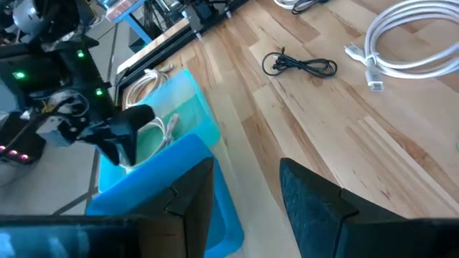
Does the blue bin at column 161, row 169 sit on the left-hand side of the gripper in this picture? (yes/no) Yes.
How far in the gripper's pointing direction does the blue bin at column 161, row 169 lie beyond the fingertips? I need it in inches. 11.0in.
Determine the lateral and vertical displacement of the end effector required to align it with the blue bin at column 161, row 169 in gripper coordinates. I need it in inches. Left by 5.4in, then down by 6.1in.
